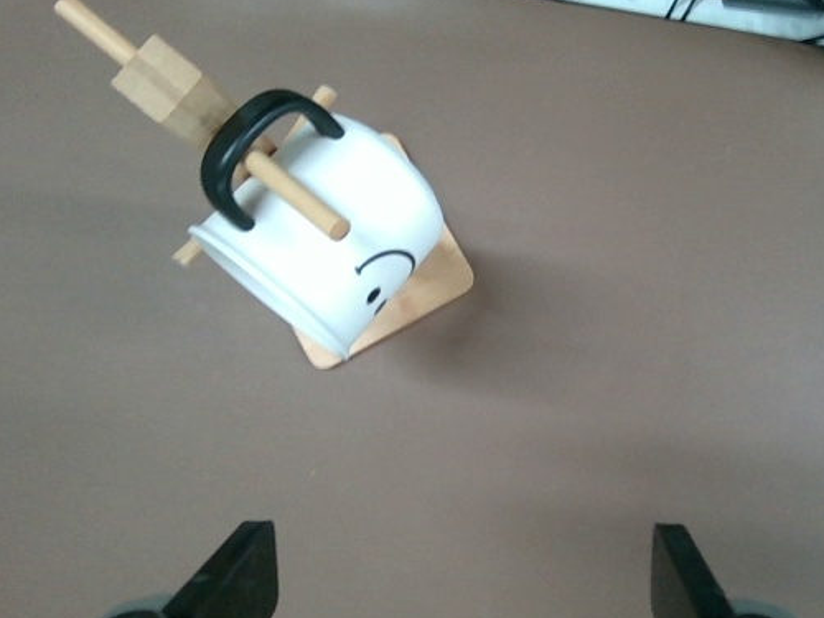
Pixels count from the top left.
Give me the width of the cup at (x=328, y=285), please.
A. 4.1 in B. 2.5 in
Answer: A
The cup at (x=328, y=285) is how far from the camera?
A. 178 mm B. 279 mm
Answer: B
